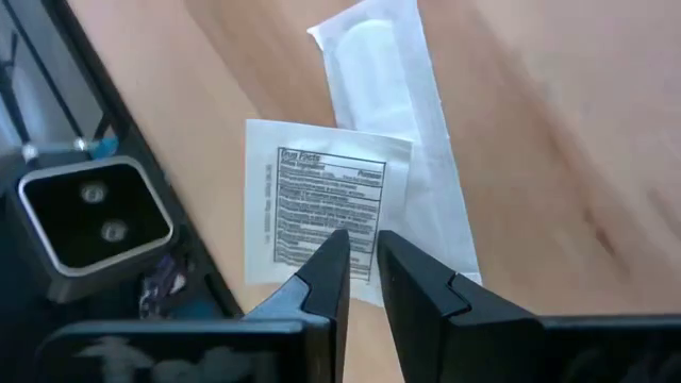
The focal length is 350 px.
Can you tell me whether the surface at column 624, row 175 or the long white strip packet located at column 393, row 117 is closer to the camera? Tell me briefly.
It looks like the surface at column 624, row 175 is nearer.
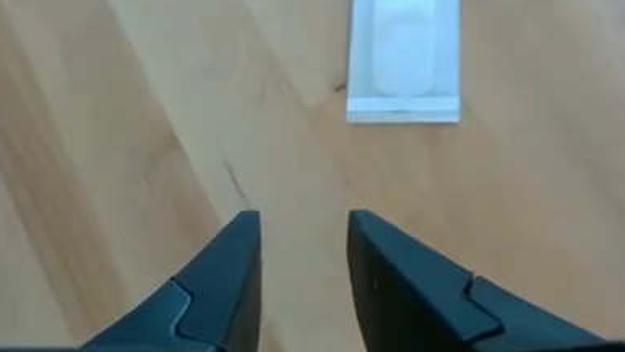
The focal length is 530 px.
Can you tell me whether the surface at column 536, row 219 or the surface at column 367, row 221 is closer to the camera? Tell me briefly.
It looks like the surface at column 367, row 221 is nearer.
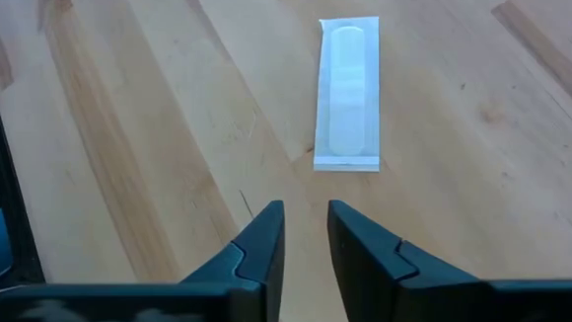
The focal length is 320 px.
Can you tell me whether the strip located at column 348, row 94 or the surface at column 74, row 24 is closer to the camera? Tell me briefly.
It looks like the strip located at column 348, row 94 is nearer.
